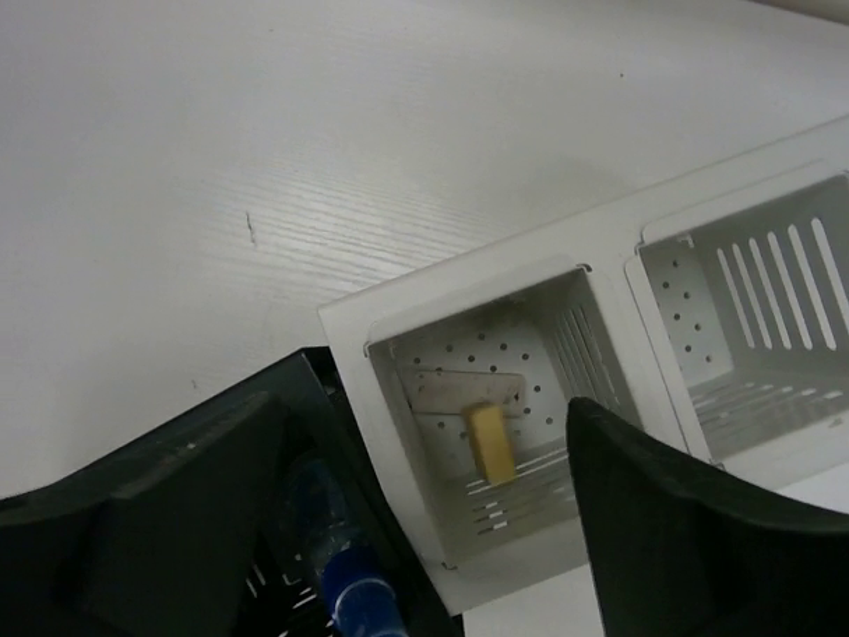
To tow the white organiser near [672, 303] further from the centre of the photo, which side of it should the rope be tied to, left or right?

right

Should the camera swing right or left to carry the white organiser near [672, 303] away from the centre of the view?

left

